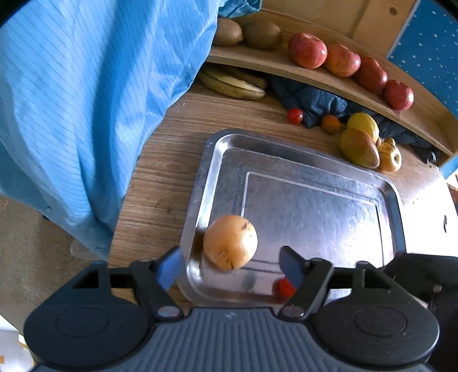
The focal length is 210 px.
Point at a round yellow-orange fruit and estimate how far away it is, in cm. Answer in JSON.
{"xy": [230, 242], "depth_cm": 18.2}
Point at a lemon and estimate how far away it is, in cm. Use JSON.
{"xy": [363, 124], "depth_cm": 29.1}
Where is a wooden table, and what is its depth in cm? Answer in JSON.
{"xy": [160, 183], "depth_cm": 23.5}
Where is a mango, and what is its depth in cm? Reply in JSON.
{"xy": [359, 147], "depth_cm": 27.4}
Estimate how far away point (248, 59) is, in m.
0.28
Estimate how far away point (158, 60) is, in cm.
22.7
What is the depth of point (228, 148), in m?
0.27
